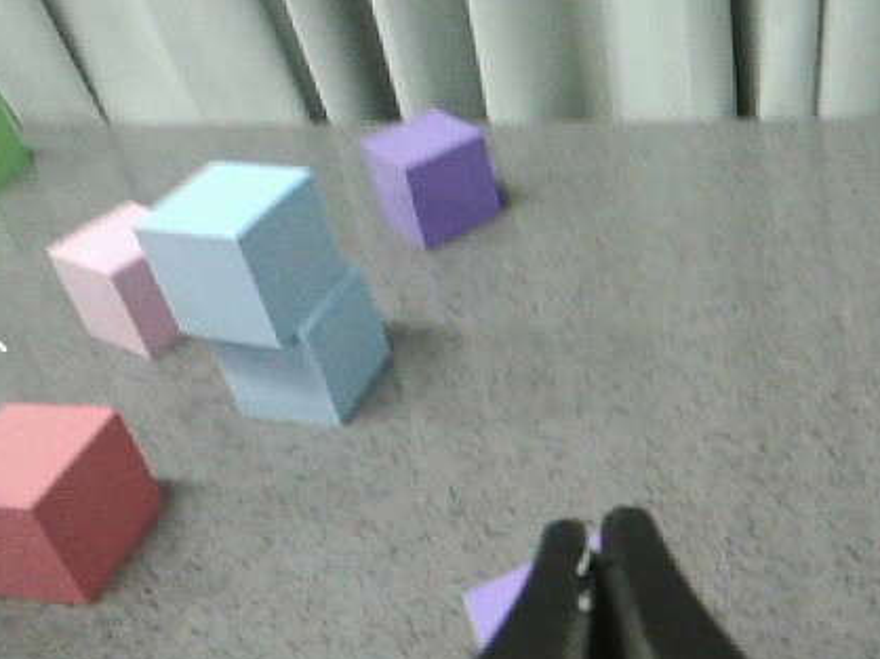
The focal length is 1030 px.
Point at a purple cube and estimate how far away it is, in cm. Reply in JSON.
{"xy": [430, 165], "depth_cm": 63.8}
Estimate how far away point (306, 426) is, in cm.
53.5
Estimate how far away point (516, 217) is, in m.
0.68
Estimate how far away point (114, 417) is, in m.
0.47
